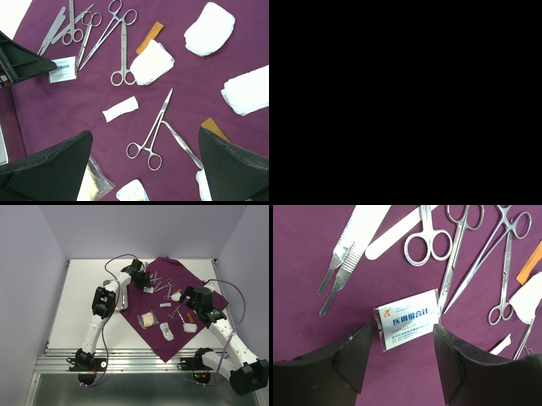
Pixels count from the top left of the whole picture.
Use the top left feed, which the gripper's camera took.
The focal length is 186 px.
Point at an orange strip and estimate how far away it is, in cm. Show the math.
Position in the image: (150, 35)
Opposite edges: (138, 53), (160, 23)
Span in pixels = sqrt((160 - 138)^2 + (53 - 23)^2) = 37 px
True span ≈ 6.6 cm
Depth = focal length * true span / span in pixels = 186 * 6.6 / 37 = 33.2 cm
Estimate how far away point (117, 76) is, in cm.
34.3
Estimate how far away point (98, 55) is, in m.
0.360
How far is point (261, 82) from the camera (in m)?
0.254
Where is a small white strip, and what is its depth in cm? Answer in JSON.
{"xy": [120, 109], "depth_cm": 33.5}
